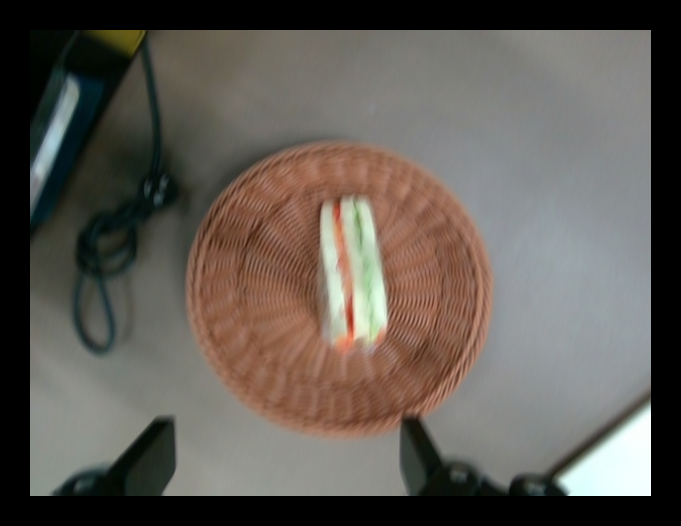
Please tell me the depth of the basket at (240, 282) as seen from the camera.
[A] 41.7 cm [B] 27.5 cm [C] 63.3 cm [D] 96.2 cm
[A]
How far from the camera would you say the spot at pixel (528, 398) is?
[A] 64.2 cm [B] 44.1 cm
[B]
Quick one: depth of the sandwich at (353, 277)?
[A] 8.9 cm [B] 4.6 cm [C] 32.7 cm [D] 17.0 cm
[C]
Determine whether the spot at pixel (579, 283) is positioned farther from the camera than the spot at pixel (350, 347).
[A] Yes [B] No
[A]
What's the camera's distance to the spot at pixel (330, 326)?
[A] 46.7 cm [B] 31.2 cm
[B]
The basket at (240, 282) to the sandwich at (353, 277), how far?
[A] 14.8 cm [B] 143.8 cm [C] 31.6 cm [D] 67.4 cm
[A]
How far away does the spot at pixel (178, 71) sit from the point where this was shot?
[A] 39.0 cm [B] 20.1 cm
[A]
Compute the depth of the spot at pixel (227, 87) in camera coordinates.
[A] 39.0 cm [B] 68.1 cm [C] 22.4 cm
[A]
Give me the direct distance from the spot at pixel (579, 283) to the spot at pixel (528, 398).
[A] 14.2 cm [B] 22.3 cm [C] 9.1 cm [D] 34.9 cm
[A]
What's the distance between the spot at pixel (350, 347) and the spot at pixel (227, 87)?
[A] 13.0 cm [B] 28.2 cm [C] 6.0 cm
[B]
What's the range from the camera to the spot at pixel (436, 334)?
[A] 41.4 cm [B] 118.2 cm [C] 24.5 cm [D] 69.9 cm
[A]
